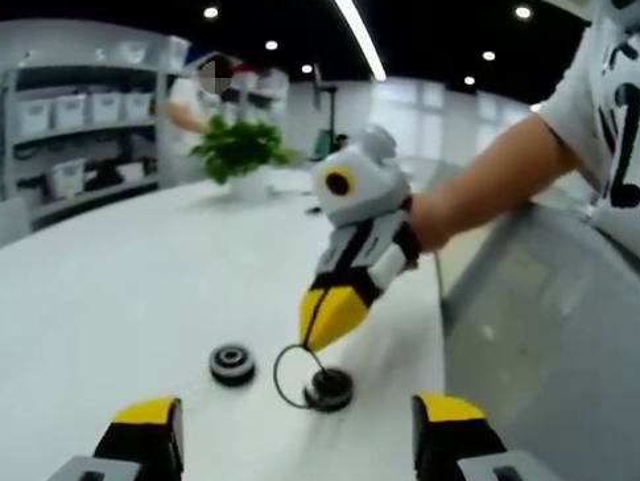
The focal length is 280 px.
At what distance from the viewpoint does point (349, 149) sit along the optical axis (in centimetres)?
22.9

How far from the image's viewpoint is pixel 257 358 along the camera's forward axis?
253 mm

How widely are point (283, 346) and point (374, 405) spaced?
4.45 inches

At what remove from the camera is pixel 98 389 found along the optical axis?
17.4 cm

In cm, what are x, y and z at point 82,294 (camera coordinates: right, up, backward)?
(-37.0, -7.4, -31.8)

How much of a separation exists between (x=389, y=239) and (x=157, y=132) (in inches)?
102.68

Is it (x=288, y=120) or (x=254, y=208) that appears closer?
(x=254, y=208)

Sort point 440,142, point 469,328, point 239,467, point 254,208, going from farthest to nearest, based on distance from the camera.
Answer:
point 440,142
point 254,208
point 469,328
point 239,467

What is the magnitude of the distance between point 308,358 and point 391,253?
13.8 cm

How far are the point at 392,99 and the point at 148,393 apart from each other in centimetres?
562.6

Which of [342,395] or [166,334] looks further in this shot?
[166,334]

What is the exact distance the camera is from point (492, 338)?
0.892 ft

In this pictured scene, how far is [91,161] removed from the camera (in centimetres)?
191.8

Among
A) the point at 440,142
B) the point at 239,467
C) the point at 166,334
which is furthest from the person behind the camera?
the point at 440,142

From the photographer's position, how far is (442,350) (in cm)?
27.9

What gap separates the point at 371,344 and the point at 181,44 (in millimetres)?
3316

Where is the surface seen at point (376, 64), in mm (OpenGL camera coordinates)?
(1013, 2990, -4023)

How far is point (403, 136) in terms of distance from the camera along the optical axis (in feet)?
15.966

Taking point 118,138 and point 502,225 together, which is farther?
point 118,138

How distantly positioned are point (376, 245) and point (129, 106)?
2.483m

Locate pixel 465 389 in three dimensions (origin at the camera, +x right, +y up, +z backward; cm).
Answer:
(16.7, -15.9, -25.2)

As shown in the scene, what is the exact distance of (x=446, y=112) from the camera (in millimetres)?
4503

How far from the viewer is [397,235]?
0.211m
